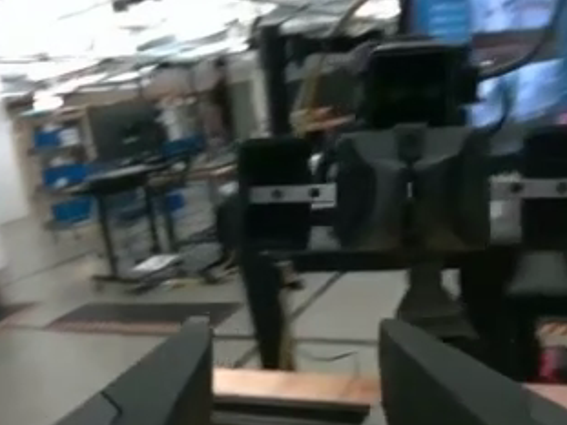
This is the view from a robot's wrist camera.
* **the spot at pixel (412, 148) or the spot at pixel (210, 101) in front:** spot at pixel (412, 148)
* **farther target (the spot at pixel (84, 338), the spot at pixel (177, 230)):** spot at pixel (177, 230)
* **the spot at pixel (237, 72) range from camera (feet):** 16.9
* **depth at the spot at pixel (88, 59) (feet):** 17.1
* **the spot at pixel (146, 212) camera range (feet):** 16.5
